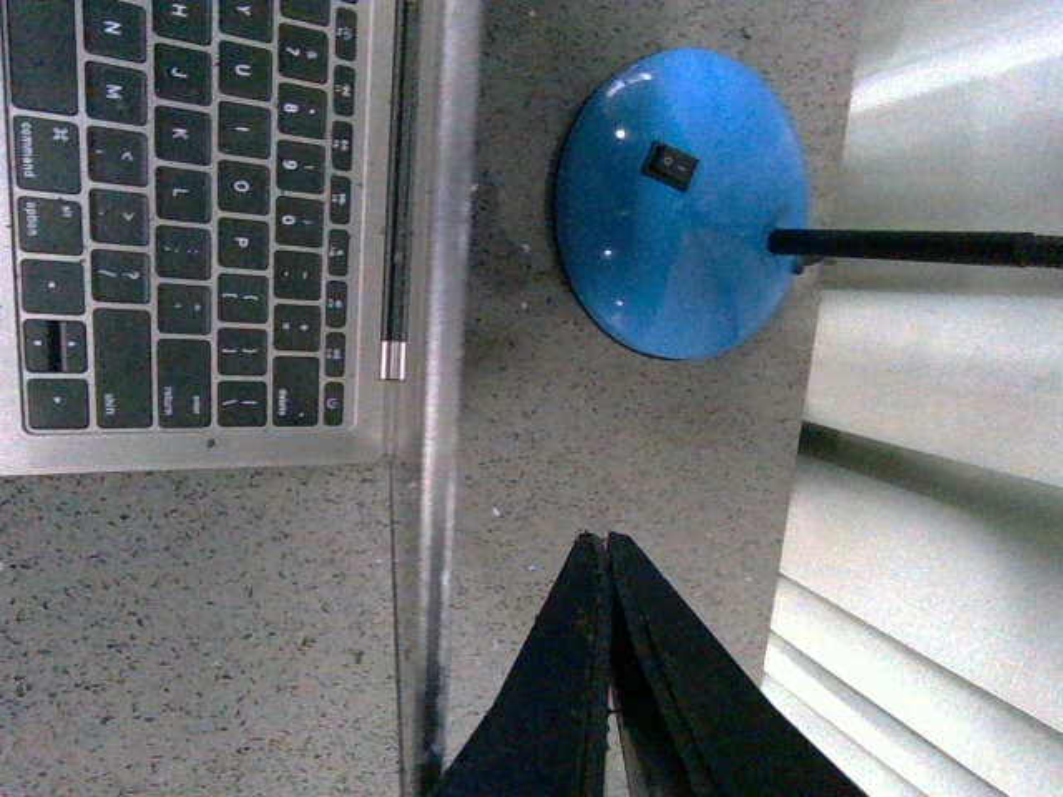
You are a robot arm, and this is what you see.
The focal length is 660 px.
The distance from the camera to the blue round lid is 27.1 cm.
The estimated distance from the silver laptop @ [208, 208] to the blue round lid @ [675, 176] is 17.8 cm.
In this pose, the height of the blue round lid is 3.4 cm.
